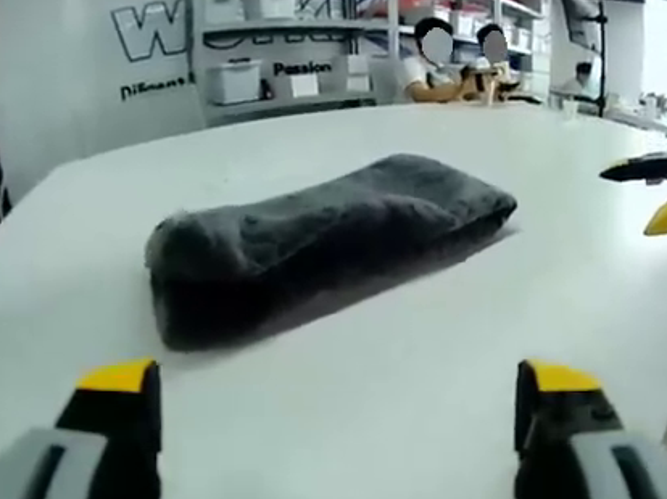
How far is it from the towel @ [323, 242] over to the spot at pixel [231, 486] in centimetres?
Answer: 17.2 cm
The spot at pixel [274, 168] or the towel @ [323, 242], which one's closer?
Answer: The towel @ [323, 242]
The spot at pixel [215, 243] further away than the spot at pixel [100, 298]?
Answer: No
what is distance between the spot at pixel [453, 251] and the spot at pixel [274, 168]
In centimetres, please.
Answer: 37.4 cm
